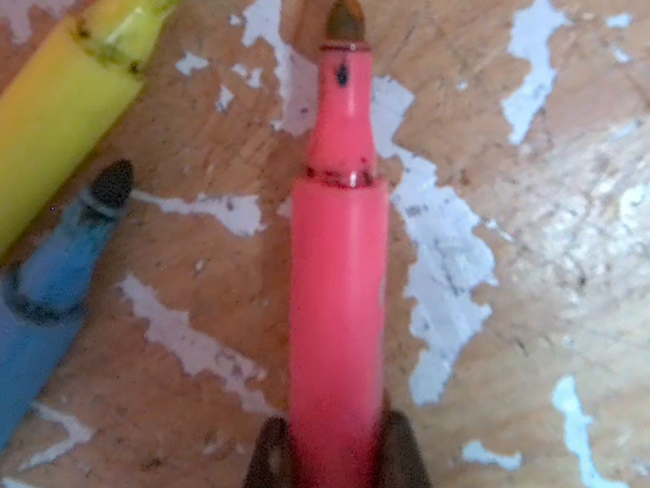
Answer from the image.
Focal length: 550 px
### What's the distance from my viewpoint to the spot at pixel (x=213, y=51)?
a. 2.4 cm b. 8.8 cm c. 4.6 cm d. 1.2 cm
b

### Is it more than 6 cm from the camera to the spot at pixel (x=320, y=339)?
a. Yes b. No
a

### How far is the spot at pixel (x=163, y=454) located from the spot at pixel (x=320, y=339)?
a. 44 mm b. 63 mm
a

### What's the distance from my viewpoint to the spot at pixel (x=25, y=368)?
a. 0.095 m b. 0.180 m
a

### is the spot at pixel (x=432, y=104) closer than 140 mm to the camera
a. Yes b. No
a

